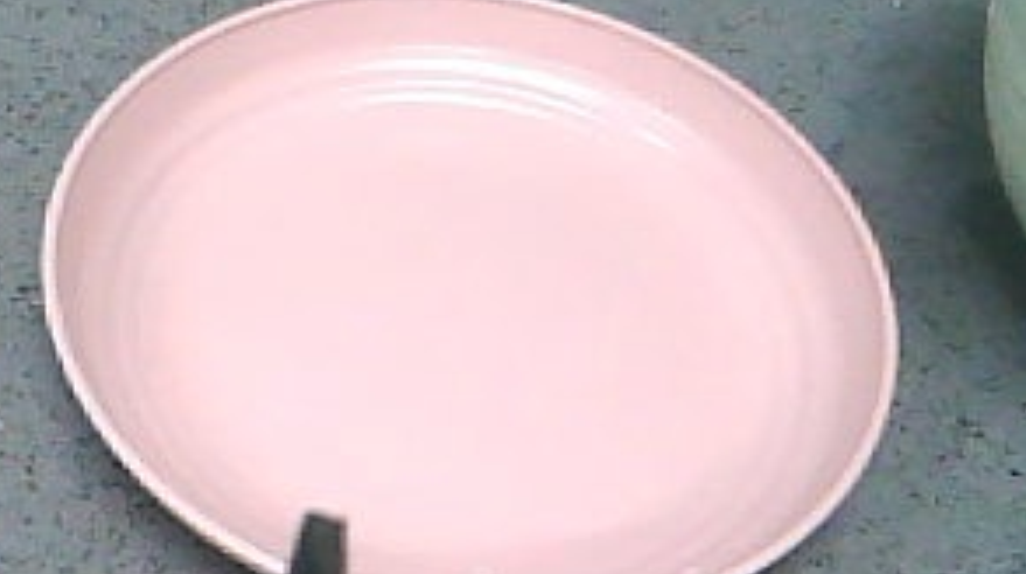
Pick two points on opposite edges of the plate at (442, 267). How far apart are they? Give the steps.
Real size ≈ 19.3 cm
Opposite edges: (60, 173), (873, 444)
Size in pixels = √((873 - 60)² + (444 - 173)²) = 857 px
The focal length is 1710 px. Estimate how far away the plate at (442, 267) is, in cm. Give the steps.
Distance = focal length · real size / size in pixels = 1710 · 19.3 / 857 = 38.5 cm
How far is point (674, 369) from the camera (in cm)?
40.9
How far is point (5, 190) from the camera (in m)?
0.44
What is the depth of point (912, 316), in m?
0.43
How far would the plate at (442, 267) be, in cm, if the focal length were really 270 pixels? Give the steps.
Distance = focal length · real size / size in pixels = 270 · 19.3 / 857 = 6.1 cm
